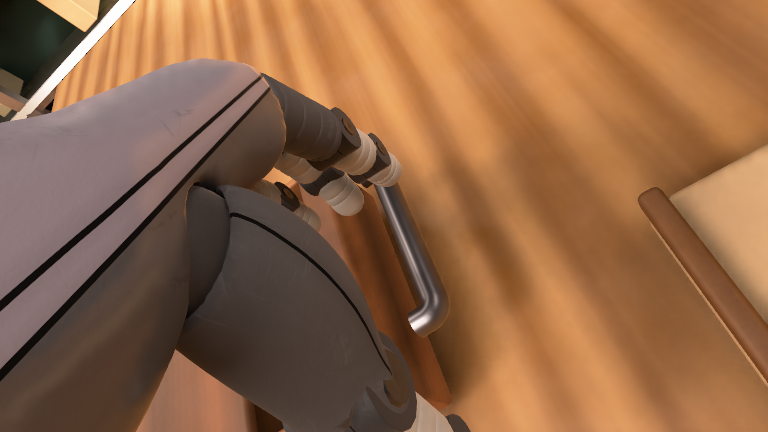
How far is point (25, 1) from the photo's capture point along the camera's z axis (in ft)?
8.37

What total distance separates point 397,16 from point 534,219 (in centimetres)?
22.1

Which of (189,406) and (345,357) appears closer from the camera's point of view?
(345,357)

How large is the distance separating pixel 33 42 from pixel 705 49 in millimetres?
3312

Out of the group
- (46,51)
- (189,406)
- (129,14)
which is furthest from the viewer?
(46,51)

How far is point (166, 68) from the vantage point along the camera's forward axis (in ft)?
0.34

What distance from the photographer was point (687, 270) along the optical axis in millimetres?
186

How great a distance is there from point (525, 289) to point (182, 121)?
0.20m

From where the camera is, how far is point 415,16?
1.251 feet

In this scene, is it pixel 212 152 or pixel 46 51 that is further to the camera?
pixel 46 51

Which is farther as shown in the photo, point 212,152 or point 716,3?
point 716,3

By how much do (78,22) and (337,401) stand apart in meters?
2.85

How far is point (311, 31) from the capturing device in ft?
1.51

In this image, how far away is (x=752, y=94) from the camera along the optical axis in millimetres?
220

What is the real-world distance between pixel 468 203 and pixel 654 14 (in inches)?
5.45

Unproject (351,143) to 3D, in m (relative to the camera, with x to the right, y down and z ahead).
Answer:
(-0.010, -0.023, 0.161)

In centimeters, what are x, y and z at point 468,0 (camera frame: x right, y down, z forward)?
(6.0, -15.2, 35.4)

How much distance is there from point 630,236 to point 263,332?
0.645 feet

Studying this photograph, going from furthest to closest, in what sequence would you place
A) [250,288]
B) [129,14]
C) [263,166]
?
[129,14] > [263,166] > [250,288]

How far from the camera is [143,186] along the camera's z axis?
0.07 metres

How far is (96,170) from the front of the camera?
0.200 feet

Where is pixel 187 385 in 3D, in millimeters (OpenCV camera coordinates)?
(-97, 84, 248)

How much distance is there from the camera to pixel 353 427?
0.09 meters
